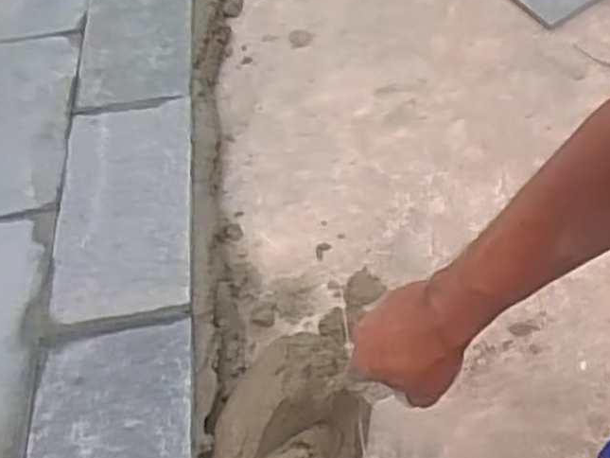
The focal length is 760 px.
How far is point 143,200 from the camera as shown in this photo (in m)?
0.901

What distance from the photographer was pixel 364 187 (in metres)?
0.945

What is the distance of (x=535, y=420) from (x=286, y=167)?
1.411 ft

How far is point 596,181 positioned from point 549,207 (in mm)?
39

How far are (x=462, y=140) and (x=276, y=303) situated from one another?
1.040 ft

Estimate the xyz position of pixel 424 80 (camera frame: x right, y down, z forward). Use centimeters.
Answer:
(16.8, -20.8, 103.3)

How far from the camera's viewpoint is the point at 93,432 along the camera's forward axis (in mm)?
770

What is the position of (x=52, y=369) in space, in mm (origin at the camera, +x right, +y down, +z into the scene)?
(-243, 132, 810)

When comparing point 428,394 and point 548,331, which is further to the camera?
point 548,331

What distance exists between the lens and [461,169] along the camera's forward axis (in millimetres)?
931

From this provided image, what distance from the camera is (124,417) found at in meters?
0.771

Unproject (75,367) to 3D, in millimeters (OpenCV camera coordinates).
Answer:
(-221, 131, 807)

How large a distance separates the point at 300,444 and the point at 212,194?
337mm

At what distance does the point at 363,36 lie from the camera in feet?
3.600

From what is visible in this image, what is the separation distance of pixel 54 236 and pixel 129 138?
0.144 metres

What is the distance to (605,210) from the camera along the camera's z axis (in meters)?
0.466

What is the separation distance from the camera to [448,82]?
1.028 metres

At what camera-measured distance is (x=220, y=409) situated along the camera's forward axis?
0.817 metres

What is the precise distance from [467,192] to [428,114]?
139 mm
